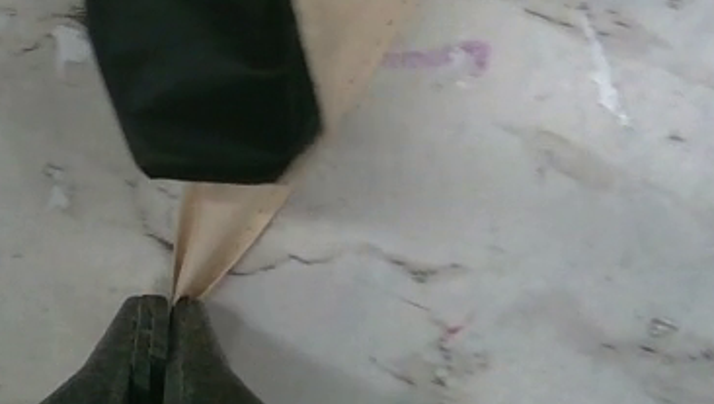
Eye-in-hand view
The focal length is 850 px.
[request] Is the spot at (213, 371) more remote from the camera than the spot at (627, 164)?
[reply] No.
[request] Which of the spot at (244, 276) and the spot at (188, 399) is at the front, depth-wise? Tell me briefly.
[reply] Going with the spot at (188, 399).
[request] Find the depth of the spot at (166, 38). Use cm. Roughly is fine. Answer in a sentence.
[reply] That's 11 cm.
[request] Given 10 cm, is the spot at (580, 350) nearer the camera than that?
[reply] No.
[request] I'm wondering how far the spot at (642, 342) is from the spot at (166, 38). Use cm. Roughly is fine. Answer in a sentence.
[reply] It comes to 9 cm.
[request] Along the viewing direction, how far away is the spot at (642, 342), in cm? Roughly is fine. Tell me briefly.
[reply] Around 15 cm.
[request] For the log: distance between the spot at (213, 371) and the spot at (188, 399), in cm? Roughly is fine. Tell me briefly.
[reply] Just about 1 cm.
